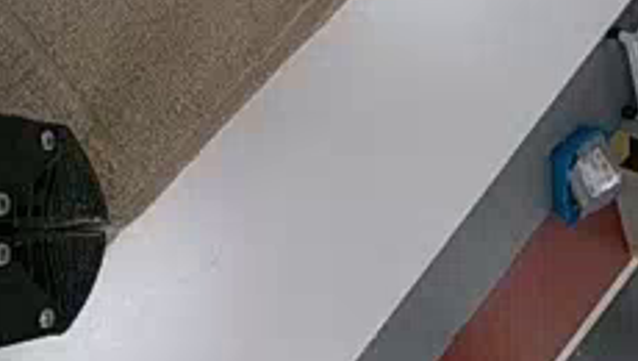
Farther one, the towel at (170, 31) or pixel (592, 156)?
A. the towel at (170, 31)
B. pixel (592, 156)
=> B. pixel (592, 156)
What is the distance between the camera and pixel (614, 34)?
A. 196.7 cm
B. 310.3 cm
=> A. 196.7 cm
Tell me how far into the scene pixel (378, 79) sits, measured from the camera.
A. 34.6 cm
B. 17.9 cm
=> A. 34.6 cm
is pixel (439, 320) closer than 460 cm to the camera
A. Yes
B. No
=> A. Yes
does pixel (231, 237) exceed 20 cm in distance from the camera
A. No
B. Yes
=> B. Yes
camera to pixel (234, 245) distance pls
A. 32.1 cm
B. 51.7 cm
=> A. 32.1 cm
